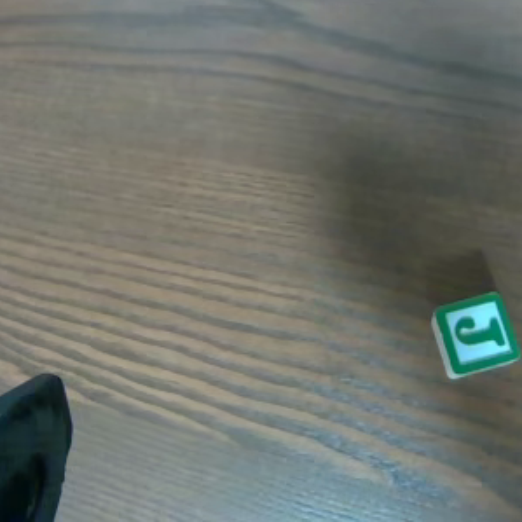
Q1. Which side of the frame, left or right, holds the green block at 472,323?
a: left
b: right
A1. b

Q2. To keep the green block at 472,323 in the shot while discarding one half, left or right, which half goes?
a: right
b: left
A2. b

